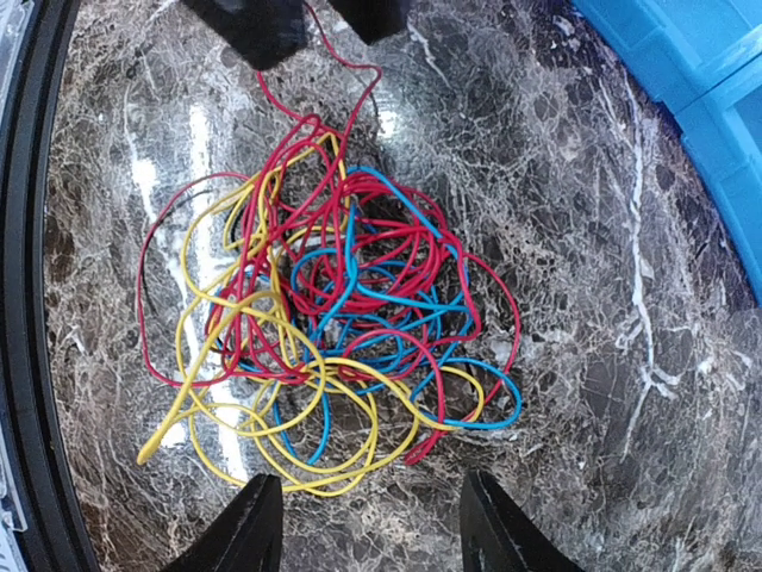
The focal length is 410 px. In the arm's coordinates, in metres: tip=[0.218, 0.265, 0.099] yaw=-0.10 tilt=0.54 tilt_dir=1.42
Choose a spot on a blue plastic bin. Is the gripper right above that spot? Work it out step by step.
Blue plastic bin: at (681, 47)
Where the gripper would land: (366, 428)
Gap right in the picture ≈ 0.158 m
Gap up in the picture ≈ 0.177 m
Picture right, in the arm's axes = (cos(yaw), sin(yaw)) = (cos(-0.10), sin(-0.10)) = (0.995, -0.100)
Picture up, in the arm's axes = (-sin(yaw), cos(yaw)) = (0.100, 0.995)
Move = gap right × picture right + gap up × picture up = 0.158 × (0.995, -0.100) + 0.177 × (0.100, 0.995) = (0.175, 0.160) m
New position = tip + move = (0.218, 0.265) + (0.175, 0.160) = (0.393, 0.425) m
Distance to move = √(0.175² + 0.160²) = 0.237 m
Lined up (within 0.02 m)? 0.237 ≥ 0.02, so no
